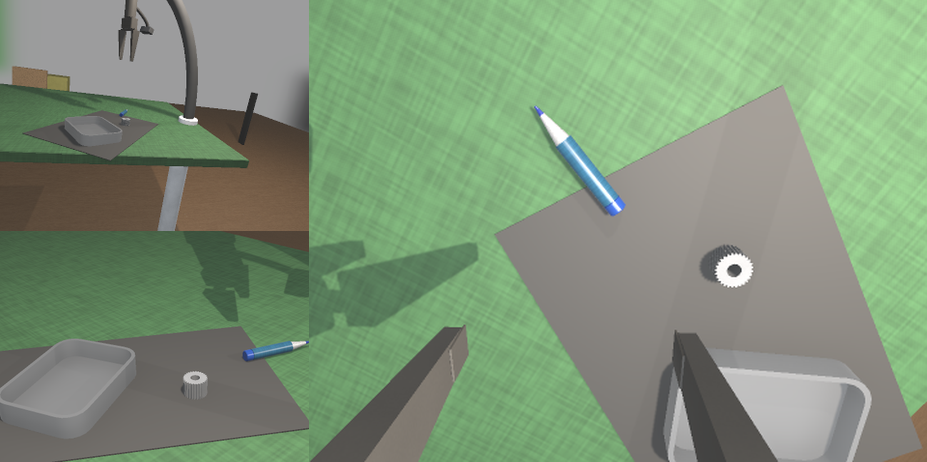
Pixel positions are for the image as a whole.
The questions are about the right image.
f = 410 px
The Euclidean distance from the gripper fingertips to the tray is 14.6 in.
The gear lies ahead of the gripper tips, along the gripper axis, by 8.5 in.
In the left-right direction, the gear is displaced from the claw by 5.1 in right.
